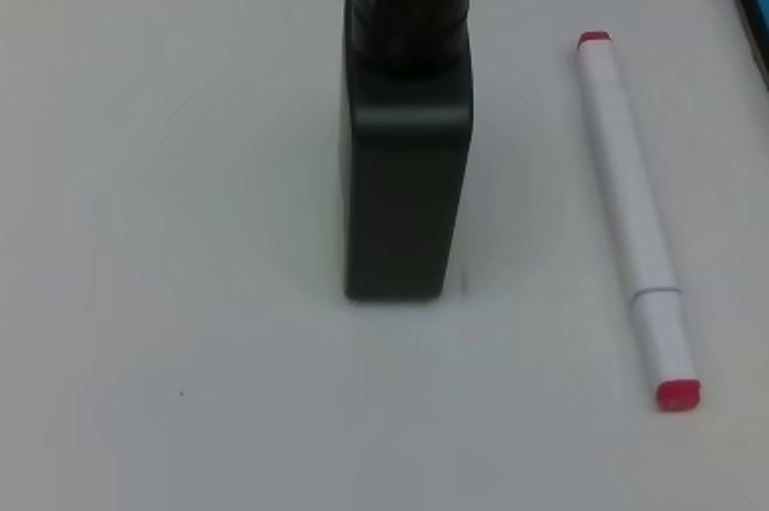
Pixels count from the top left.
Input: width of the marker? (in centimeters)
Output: Roughly 1.7 centimetres.
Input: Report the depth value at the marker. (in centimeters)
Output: Somewhere near 42.1 centimetres.
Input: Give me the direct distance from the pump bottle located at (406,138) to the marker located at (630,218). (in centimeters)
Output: I'd say 12.3 centimetres.
